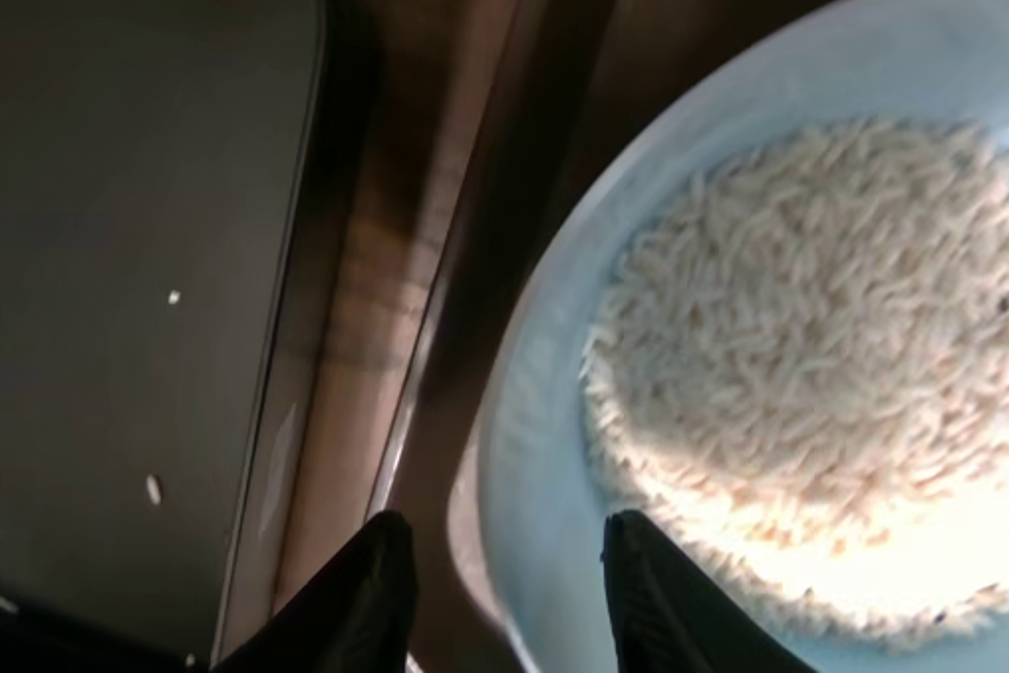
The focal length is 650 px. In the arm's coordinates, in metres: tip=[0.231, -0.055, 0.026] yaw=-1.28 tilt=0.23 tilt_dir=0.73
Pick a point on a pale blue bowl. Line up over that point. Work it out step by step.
Pale blue bowl: at (988, 40)
Where the gripper would land: (516, 441)
Error right in the picture ≈ 0.065 m
Error up in the picture ≈ 0.072 m
Picture right, in the arm's axes = (cos(yaw), sin(yaw)) = (cos(-1.28), sin(-1.28)) = (0.287, -0.958)
Picture up, in the arm's axes = (-sin(yaw), cos(yaw)) = (0.958, 0.287)
Move = error right × picture right + error up × picture up = 0.065 × (0.287, -0.958) + 0.072 × (0.958, 0.287) = (0.088, -0.042) m
New position = tip + move = (0.231, -0.055) + (0.088, -0.042) = (0.319, -0.097) m
Distance to move = √(0.088² + (-0.042)²) = 0.098 m
Lined up to begin with (within 0.02 m)? 0.098 ≥ 0.02, so no
